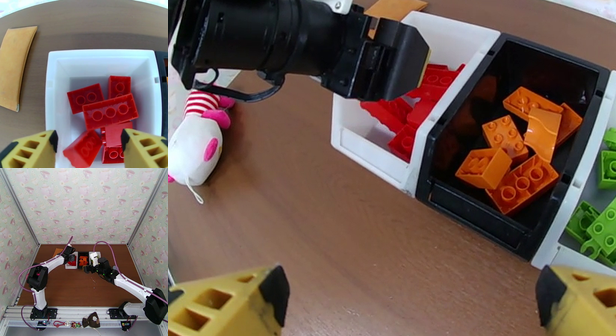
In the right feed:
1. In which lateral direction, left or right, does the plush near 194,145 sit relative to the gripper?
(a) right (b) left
(b) left
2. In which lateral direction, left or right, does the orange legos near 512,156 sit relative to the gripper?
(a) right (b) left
(a) right
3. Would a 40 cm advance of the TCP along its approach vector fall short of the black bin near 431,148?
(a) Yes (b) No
(b) No
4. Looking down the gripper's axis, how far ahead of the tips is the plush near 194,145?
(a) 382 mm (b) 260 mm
(b) 260 mm
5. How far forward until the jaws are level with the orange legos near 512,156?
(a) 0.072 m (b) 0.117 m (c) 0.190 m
(c) 0.190 m
